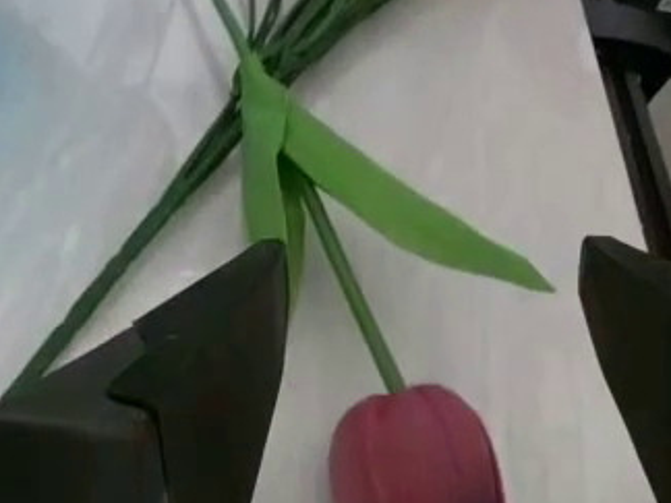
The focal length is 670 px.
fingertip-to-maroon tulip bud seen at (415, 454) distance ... 4.6 centimeters
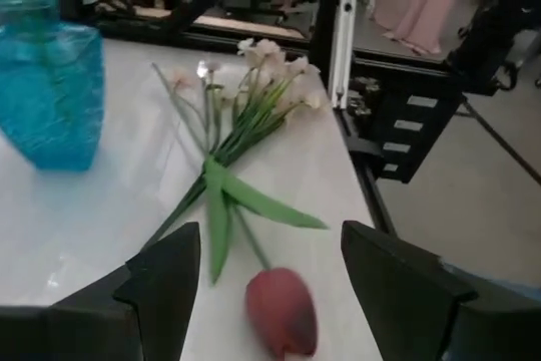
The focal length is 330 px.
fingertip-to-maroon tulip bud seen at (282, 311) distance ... 6.6 centimeters
